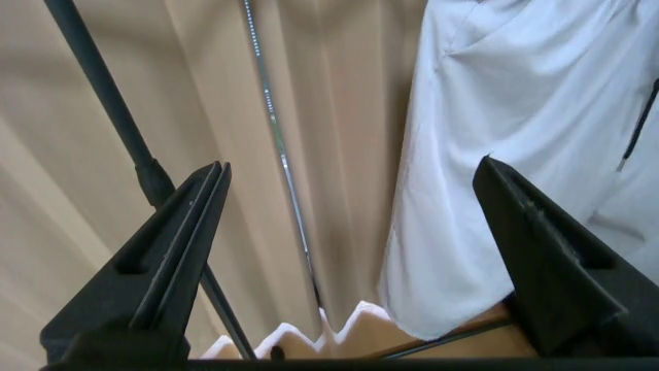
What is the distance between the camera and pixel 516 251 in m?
0.140

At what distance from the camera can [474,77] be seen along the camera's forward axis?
15.35 inches

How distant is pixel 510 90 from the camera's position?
1.235ft

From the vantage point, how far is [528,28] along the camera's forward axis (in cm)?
33.2

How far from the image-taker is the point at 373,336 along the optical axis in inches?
39.15

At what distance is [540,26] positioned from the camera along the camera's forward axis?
1.071 feet

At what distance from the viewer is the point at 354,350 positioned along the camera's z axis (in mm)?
978

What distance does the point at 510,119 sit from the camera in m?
0.395
